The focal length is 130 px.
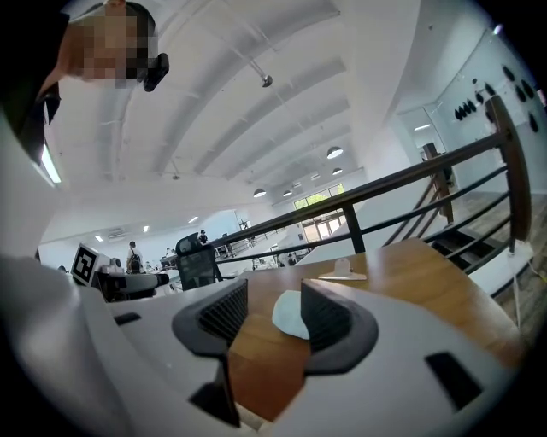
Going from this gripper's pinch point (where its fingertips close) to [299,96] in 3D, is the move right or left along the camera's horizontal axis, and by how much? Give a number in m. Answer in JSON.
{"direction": "right", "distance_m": 0.684}

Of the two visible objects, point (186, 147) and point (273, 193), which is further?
point (273, 193)

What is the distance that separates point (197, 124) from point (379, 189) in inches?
142.78

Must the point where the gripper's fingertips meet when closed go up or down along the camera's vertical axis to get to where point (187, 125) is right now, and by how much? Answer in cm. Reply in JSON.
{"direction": "up", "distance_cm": 198.9}

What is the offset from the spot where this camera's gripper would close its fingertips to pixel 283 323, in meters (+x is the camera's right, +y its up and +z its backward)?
(0.032, -0.213, -0.151)

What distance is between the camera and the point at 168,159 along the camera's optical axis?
2797mm

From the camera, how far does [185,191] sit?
4.082 metres

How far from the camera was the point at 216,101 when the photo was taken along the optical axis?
205.6 centimetres

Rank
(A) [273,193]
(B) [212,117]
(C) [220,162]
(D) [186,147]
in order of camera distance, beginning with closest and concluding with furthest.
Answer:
(B) [212,117], (D) [186,147], (C) [220,162], (A) [273,193]

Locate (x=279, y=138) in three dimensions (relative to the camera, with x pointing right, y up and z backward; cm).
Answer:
(24.3, 267.3, -413.8)

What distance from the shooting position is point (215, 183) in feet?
16.683

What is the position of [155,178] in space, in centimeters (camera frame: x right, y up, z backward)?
(-384.7, 116.5, -323.9)

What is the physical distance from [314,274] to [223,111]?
354.6cm

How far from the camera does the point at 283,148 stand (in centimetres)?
462.8

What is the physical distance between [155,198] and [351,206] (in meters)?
4.960

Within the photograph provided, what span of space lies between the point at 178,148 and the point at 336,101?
4749 millimetres

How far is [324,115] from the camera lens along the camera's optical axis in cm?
333.2

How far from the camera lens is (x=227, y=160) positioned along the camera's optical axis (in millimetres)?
4415

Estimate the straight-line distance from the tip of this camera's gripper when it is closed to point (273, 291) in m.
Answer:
0.466

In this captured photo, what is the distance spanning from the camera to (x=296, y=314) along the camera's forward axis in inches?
10.43

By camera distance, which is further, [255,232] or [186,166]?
[186,166]

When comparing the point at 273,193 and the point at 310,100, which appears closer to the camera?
the point at 310,100

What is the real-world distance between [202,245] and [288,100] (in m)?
3.543

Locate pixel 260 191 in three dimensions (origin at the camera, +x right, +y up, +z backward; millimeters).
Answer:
(-494, 885, -4902)

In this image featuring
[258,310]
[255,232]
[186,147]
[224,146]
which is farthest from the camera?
[224,146]

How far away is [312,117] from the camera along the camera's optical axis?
343.3 centimetres

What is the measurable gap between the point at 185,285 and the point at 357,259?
139.9 centimetres
